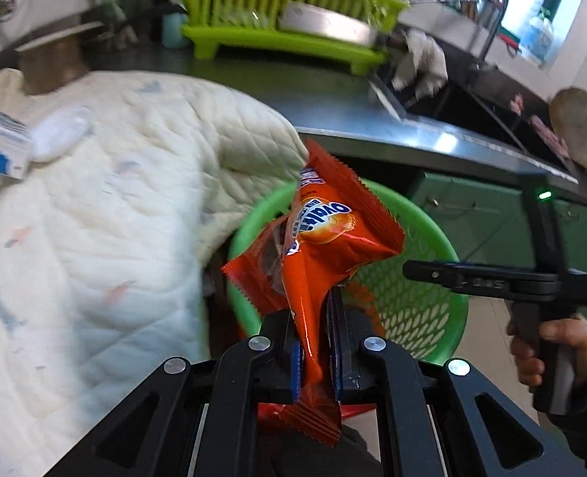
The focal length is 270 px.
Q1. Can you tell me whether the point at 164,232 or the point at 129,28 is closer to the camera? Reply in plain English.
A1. That would be the point at 164,232.

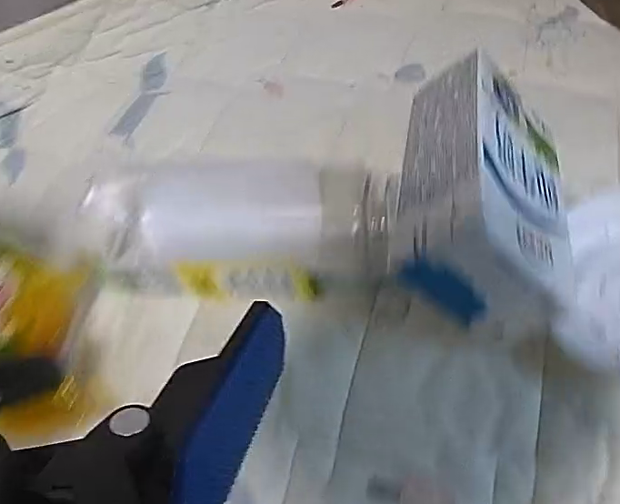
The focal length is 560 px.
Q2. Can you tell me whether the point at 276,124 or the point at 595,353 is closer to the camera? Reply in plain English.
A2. That would be the point at 595,353.

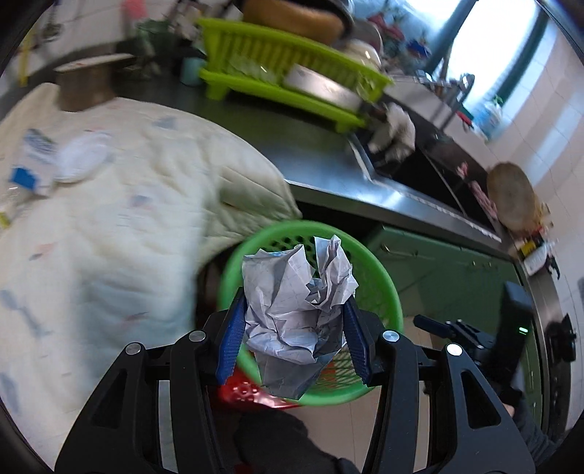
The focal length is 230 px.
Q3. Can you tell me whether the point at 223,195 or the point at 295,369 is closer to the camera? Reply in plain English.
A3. That would be the point at 295,369.

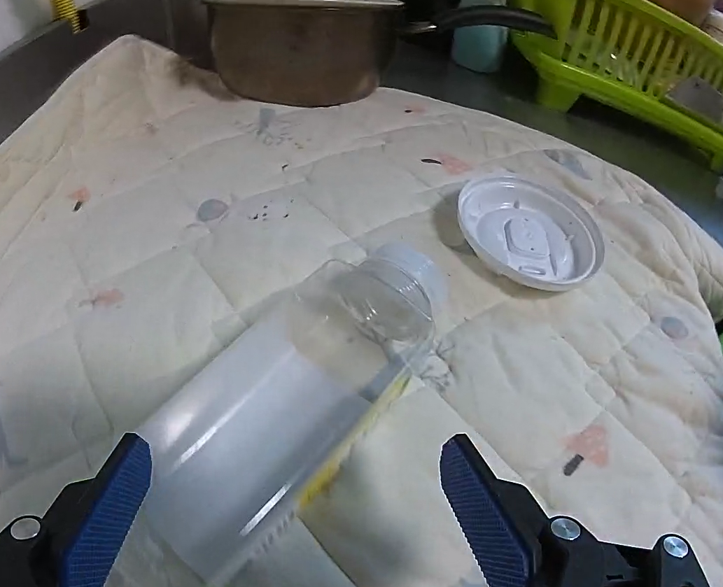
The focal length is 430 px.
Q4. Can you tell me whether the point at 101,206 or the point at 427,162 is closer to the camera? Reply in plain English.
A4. That would be the point at 101,206.

